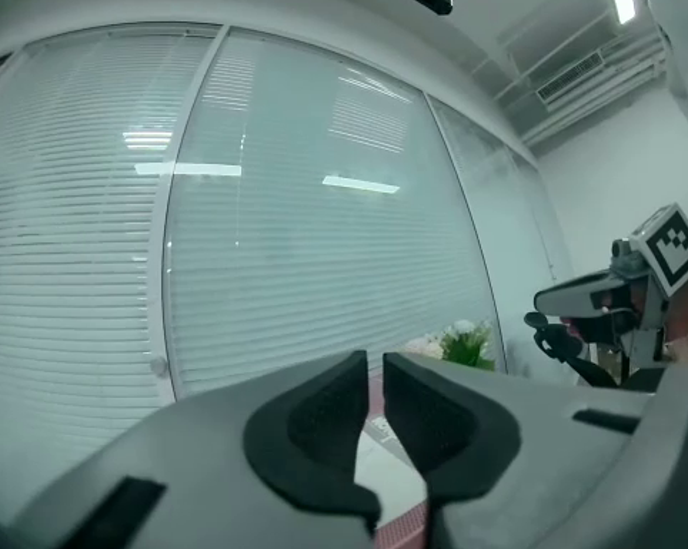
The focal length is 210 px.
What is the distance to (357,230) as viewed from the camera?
0.591 meters

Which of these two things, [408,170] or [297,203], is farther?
[408,170]

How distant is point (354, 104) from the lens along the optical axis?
2.255ft

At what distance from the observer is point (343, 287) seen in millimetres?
543

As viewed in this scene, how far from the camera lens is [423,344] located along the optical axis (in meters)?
0.476

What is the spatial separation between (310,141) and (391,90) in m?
0.640

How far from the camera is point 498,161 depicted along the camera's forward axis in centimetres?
118.8

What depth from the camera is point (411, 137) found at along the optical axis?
0.786 meters

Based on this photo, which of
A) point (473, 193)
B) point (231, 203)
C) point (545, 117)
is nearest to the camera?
point (231, 203)

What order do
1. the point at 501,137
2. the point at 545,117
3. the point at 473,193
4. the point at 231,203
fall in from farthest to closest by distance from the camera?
1. the point at 545,117
2. the point at 501,137
3. the point at 473,193
4. the point at 231,203

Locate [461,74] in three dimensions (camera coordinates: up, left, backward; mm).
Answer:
(1935, -1070, -1367)

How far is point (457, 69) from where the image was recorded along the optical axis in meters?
1.390

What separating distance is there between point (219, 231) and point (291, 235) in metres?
0.164

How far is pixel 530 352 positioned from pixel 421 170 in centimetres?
115.5

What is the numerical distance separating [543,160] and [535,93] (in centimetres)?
96.0

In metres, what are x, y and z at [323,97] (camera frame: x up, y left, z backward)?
(0.628, 0.096, -0.632)

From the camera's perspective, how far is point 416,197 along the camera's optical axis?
0.718 meters

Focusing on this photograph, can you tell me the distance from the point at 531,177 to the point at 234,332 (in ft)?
8.629

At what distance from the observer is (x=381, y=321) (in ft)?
1.868

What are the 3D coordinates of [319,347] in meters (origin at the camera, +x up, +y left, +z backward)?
(-0.167, 0.059, -0.491)

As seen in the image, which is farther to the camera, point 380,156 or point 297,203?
point 380,156

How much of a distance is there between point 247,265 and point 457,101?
167.7 centimetres

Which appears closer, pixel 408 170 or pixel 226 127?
pixel 226 127
